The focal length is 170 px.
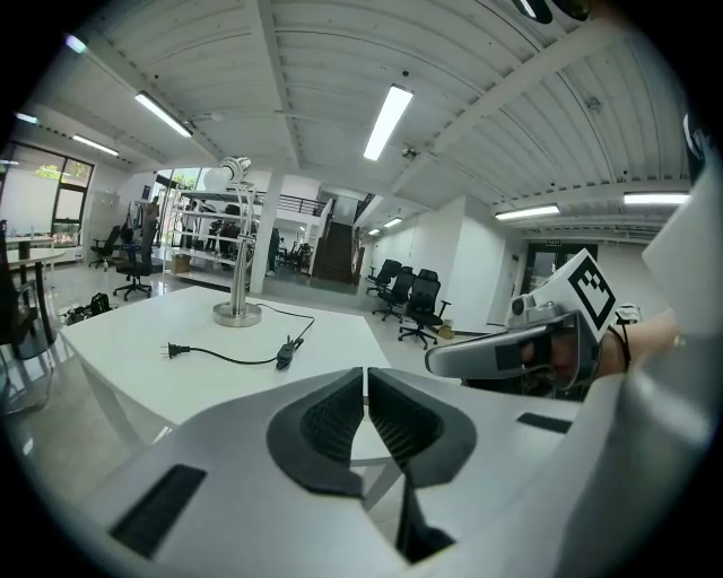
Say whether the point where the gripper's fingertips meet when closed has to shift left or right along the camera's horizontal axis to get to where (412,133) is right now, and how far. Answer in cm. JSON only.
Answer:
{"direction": "right", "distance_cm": 64.5}

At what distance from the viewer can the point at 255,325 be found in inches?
17.46

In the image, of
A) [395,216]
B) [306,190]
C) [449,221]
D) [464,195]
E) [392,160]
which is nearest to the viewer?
[392,160]

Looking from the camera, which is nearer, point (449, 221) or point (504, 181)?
point (504, 181)

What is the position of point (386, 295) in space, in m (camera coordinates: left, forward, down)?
(-0.509, 3.598, 0.165)

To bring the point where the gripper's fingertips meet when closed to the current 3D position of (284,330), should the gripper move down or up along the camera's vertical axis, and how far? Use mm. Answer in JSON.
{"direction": "down", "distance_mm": 72}

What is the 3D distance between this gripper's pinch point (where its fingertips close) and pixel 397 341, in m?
2.55

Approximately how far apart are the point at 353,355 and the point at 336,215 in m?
4.65

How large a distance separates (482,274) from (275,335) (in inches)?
153.97

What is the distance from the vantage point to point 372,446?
182 mm

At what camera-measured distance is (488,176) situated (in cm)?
208.3

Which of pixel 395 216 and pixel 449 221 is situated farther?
pixel 395 216

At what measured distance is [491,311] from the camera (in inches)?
133.95

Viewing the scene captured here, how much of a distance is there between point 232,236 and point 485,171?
4.48m

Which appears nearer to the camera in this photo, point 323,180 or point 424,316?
point 424,316

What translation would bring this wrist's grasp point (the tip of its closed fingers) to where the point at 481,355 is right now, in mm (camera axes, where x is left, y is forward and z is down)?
(-84, 2, -1)

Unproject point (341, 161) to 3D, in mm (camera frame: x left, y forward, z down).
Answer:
(397, 2766, -2355)

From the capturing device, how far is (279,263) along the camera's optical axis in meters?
4.08

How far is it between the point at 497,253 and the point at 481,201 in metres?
1.19

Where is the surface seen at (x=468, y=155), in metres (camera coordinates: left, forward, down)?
(-1.468, 1.804, -1.851)

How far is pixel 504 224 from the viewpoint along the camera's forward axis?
311.6 cm

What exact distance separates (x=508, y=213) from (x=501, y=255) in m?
1.28

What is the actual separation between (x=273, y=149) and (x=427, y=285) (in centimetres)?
375.6

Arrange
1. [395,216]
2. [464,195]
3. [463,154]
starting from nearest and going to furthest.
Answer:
[463,154] → [464,195] → [395,216]

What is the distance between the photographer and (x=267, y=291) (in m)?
3.43

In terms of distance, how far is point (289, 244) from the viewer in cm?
416.7

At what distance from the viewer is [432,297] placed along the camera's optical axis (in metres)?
2.73
